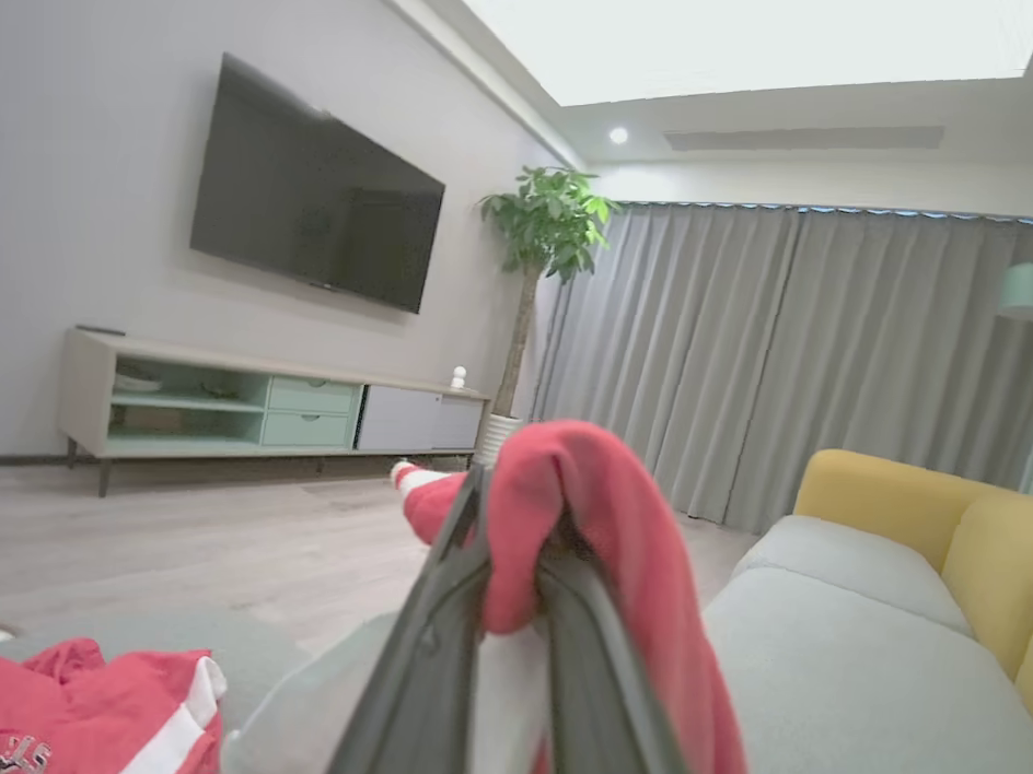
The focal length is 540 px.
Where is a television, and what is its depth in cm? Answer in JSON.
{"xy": [317, 209], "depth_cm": 231.8}
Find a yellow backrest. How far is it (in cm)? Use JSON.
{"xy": [1018, 537], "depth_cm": 136.8}
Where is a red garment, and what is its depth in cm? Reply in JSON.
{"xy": [65, 719], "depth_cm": 37.0}
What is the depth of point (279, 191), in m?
2.166
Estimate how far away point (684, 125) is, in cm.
319.5
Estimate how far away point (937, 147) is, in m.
2.720
